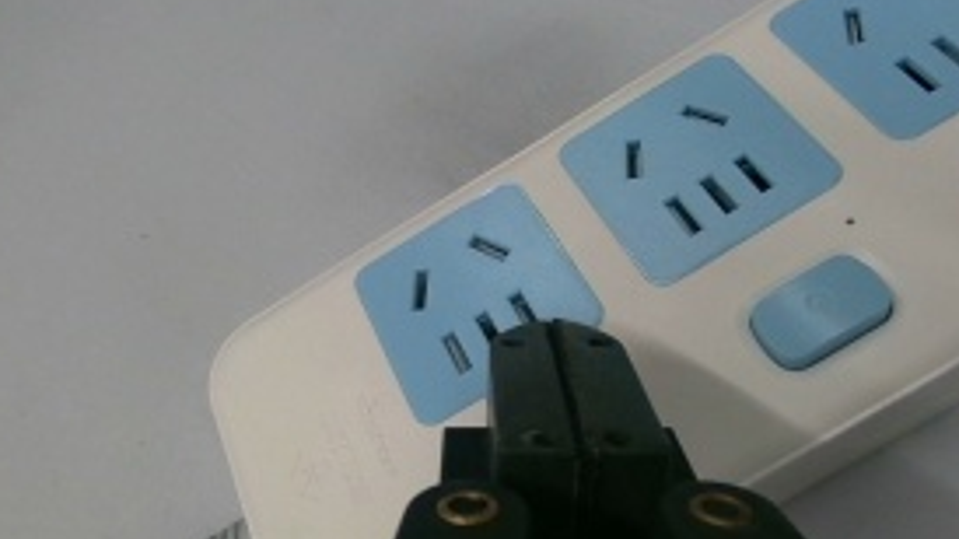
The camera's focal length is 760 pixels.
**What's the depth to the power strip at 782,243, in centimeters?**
Approx. 11.0 centimeters.

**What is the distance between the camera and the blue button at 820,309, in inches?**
Approx. 4.1 inches.

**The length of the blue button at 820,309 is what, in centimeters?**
Approx. 1.8 centimeters.

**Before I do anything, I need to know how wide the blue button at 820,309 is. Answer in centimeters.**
Approx. 1.1 centimeters.

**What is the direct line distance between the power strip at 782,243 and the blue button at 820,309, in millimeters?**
Approx. 12 millimeters.

